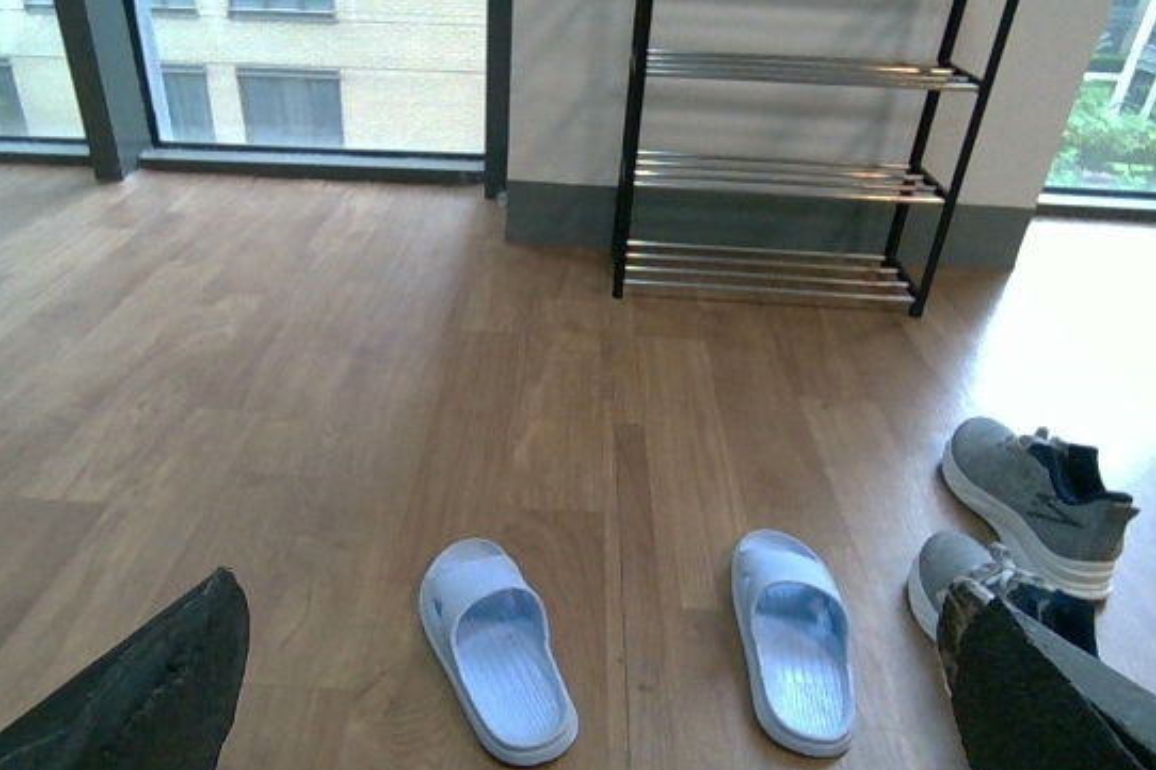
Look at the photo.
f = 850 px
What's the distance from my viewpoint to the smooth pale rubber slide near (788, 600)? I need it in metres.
0.775 metres.
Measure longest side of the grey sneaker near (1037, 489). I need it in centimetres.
18.2 centimetres.
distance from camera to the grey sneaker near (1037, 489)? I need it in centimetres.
84.4 centimetres.
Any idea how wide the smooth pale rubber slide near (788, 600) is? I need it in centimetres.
9.5 centimetres.
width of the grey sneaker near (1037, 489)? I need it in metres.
0.121 metres.
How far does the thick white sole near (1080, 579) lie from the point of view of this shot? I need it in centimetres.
80.5 centimetres.
